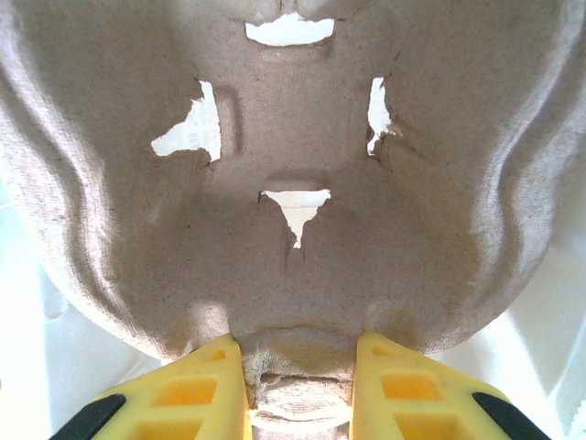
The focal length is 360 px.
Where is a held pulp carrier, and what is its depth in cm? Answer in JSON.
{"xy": [293, 165], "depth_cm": 11.2}
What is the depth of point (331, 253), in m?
0.102
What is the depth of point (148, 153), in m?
0.085
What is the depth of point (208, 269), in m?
0.097
